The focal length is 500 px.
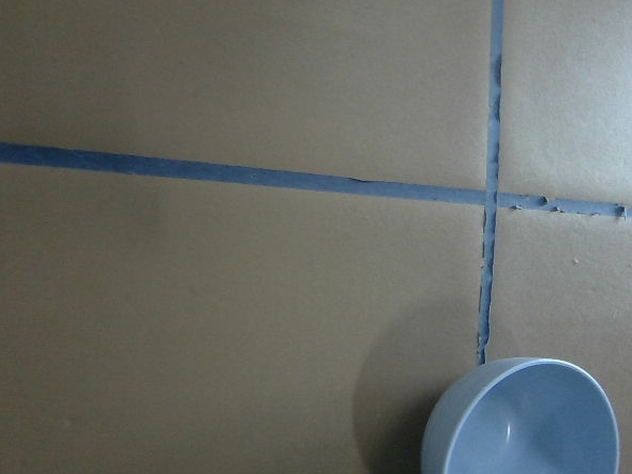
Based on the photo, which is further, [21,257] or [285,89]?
[285,89]

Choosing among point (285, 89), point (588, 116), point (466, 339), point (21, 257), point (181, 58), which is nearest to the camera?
point (21, 257)

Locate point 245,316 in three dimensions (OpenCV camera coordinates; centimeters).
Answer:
(-4.0, 4.5, 28.2)

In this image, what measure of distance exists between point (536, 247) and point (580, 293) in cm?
5.5

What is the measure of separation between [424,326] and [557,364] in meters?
0.079

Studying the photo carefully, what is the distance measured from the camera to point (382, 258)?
312 millimetres

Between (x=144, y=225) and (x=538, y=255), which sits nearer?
(x=144, y=225)

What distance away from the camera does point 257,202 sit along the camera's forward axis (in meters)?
0.283

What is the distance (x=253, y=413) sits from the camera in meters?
0.285

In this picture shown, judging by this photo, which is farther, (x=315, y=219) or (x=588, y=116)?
(x=588, y=116)

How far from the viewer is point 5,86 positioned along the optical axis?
0.781 feet

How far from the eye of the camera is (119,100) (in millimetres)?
256

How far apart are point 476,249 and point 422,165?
0.227 feet

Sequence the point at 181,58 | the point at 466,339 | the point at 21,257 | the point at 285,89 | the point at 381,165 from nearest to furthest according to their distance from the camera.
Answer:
the point at 21,257 → the point at 181,58 → the point at 285,89 → the point at 381,165 → the point at 466,339

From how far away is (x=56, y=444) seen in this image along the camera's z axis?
0.818 feet

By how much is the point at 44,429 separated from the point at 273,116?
20.4 cm

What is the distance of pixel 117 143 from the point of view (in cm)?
25.6

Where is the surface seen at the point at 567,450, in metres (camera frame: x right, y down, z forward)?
(0.162, 0.139, 0.323)

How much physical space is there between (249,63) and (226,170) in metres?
0.062

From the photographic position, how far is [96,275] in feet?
0.835

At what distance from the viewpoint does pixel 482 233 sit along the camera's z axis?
1.111 feet

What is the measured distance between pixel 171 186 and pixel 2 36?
10.6 cm

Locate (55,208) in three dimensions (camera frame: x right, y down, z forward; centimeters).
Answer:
(-13.0, -1.4, 24.7)
